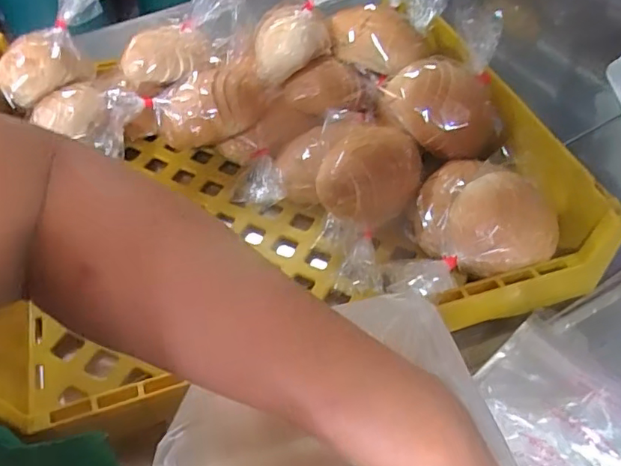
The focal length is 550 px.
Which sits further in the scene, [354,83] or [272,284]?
[354,83]

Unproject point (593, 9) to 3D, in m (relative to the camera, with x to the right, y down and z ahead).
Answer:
(0.492, -0.388, 0.954)

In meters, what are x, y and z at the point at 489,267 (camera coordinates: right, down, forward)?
(0.159, 0.031, 0.486)

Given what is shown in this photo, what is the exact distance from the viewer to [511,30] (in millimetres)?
1028

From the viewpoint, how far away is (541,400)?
1.502 feet

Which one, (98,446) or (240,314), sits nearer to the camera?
(240,314)

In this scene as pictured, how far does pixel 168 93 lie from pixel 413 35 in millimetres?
284

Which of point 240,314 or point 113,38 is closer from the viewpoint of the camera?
point 240,314

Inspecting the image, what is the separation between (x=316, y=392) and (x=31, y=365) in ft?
1.25

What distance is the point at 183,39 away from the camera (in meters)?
0.61

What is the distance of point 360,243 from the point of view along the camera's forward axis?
55.5cm

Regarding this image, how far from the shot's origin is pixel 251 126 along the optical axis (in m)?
0.63

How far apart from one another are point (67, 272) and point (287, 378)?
99mm

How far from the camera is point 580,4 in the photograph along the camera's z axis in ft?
3.14

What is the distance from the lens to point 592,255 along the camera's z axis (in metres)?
0.49

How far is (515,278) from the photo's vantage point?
1.612 feet

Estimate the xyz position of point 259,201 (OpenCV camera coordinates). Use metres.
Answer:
(-0.056, -0.034, 0.604)

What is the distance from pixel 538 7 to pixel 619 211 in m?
0.67

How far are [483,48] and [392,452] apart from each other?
50.7 centimetres

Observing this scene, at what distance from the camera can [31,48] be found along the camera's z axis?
0.57 m

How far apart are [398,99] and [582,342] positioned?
0.30 meters

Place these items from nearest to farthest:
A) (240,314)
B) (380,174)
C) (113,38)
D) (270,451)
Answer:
(240,314), (270,451), (380,174), (113,38)

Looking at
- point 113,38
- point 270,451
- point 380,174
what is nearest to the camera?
point 270,451
